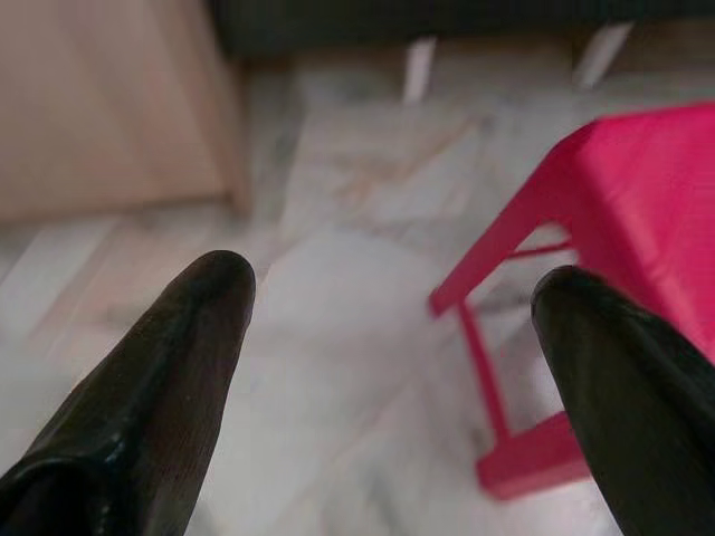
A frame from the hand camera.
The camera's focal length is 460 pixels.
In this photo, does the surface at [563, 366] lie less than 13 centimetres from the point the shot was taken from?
Yes.

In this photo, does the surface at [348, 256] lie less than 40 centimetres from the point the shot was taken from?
No.

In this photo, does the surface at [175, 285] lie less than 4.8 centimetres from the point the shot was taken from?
No.

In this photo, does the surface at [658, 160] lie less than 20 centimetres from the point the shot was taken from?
No.

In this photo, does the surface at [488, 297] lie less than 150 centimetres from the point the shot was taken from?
Yes.

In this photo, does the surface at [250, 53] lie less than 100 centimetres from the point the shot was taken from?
Yes.

